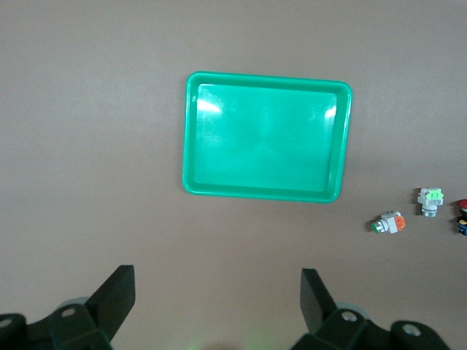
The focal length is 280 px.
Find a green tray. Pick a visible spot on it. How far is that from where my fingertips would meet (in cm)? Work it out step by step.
Where the fingertips would meet: at (218, 285), depth: about 16.4 cm
Green tray: at (266, 136), depth: about 60.8 cm
Ahead = object depth - fingertip depth = 60.8 - 16.4 = 44.4 cm
Right of the fingertips: about 7.6 cm
Down from the fingertips: about -15.1 cm
Distance = sqrt(ahead^2 + right^2 + down^2) = sqrt(44.4^2 + 7.6^2 + (-15.1)^2) = 47.5 cm
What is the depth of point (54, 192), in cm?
62.8
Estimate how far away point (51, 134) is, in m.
0.605
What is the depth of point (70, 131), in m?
0.604
